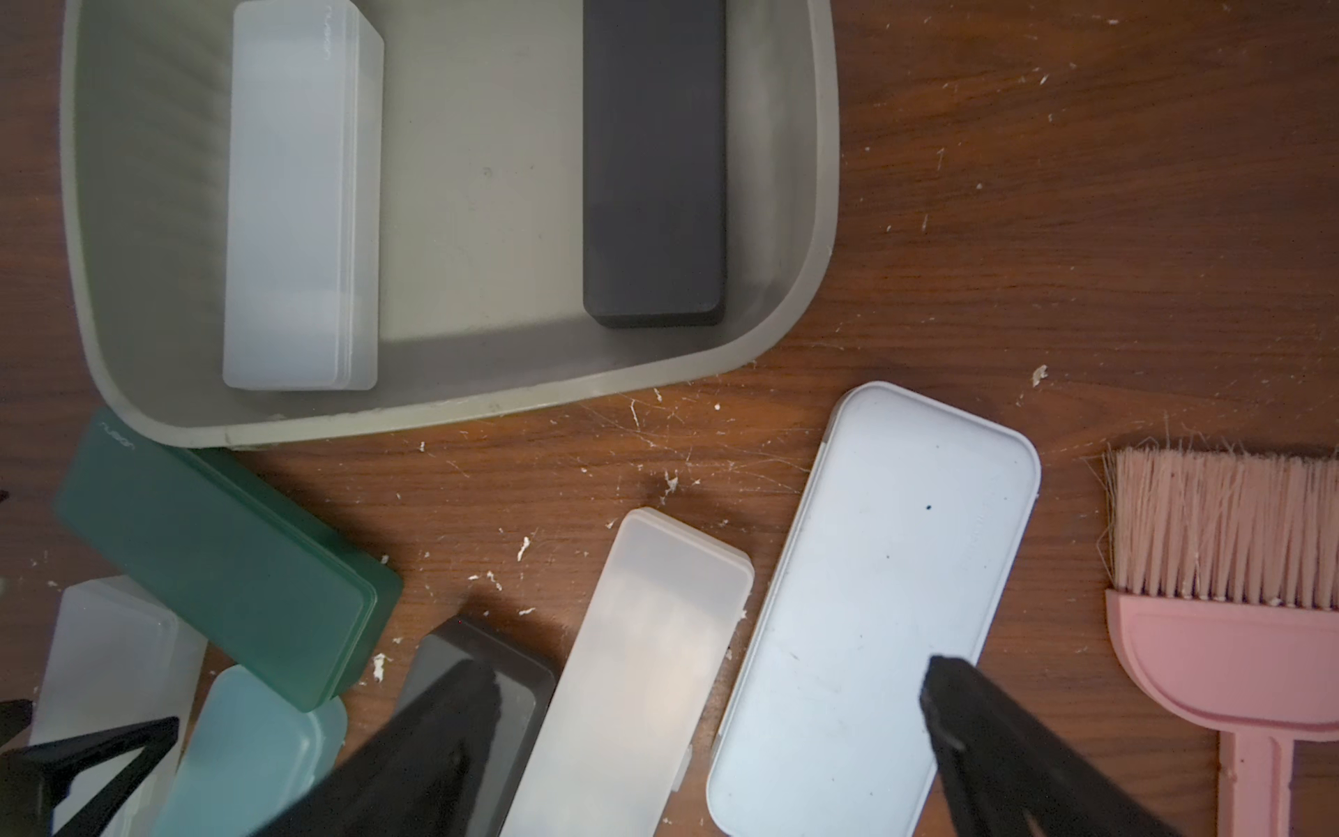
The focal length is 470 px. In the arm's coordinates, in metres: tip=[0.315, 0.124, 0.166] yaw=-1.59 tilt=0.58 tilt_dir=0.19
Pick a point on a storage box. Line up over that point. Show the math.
Storage box: pixel (495, 344)
Spot straight below the gripper: (722, 565)
Error right in the picture ≈ -0.127 m
Error up in the picture ≈ 0.105 m
Picture right, in the arm's axes = (cos(yaw), sin(yaw)) = (cos(-1.59), sin(-1.59)) = (-0.019, -1.000)
Picture up, in the arm's axes = (-sin(yaw), cos(yaw)) = (1.000, -0.019)
Move = error right × picture right + error up × picture up = -0.127 × (-0.019, -1.000) + 0.105 × (1.000, -0.019) = (0.107, 0.125) m
Goal = tip + move = (0.315, 0.124) + (0.107, 0.125) = (0.422, 0.249) m
Length of the move = √(0.107² + 0.125²) = 0.165 m
Lined up already (within 0.02 m)? 0.165 ≥ 0.02, so no
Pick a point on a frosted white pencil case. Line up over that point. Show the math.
Frosted white pencil case: pixel (913, 513)
Spot straight below the gripper: (722, 565)
Error right in the picture ≈ 0.084 m
Error up in the picture ≈ 0.025 m
Picture right, in the arm's axes = (cos(yaw), sin(yaw)) = (cos(-1.59), sin(-1.59)) = (-0.019, -1.000)
Picture up, in the arm's axes = (-sin(yaw), cos(yaw)) = (1.000, -0.019)
Move = error right × picture right + error up × picture up = 0.084 × (-0.019, -1.000) + 0.025 × (1.000, -0.019) = (0.023, -0.084) m
Goal = tip + move = (0.315, 0.124) + (0.023, -0.084) = (0.338, 0.040) m
Length of the move = √(0.023² + (-0.084)²) = 0.087 m
Lined up already (within 0.02 m)? 0.087 ≥ 0.02, so no
